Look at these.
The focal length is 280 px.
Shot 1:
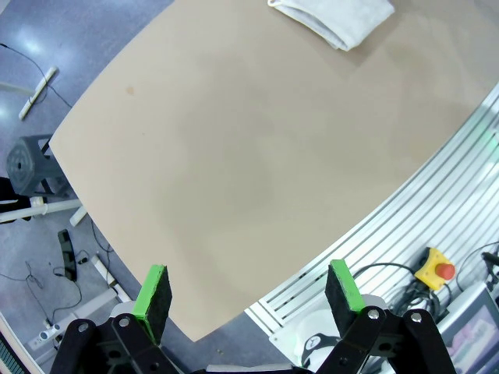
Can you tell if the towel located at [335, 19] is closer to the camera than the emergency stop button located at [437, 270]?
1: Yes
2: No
1: Yes
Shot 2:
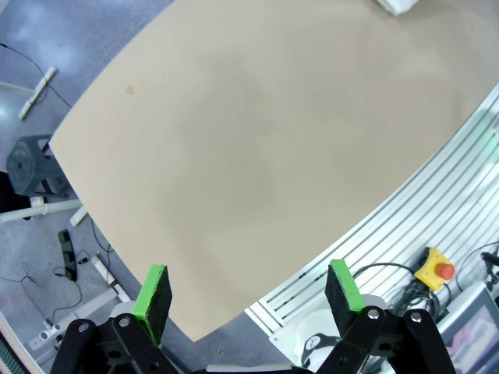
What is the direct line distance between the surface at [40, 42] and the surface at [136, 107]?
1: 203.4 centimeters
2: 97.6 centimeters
1: 203.4 centimeters
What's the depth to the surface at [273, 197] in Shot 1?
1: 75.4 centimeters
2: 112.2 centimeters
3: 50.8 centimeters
3: 50.8 centimeters
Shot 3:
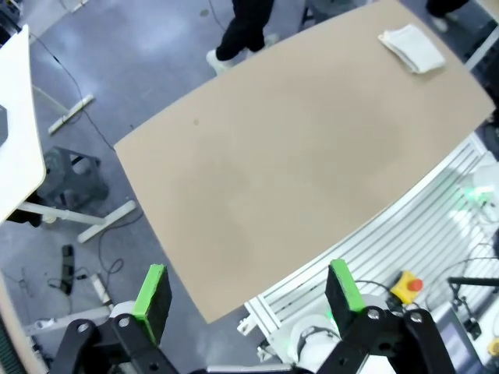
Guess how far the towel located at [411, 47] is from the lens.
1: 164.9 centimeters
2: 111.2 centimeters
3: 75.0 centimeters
3: 75.0 centimeters
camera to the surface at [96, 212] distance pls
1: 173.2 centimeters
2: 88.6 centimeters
1: 173.2 centimeters
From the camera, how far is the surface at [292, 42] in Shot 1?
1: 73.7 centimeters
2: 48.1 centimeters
2: 48.1 centimeters
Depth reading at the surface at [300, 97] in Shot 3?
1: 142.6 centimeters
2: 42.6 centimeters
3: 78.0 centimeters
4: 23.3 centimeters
3: 78.0 centimeters
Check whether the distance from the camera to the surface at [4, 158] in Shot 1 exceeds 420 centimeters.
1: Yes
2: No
2: No
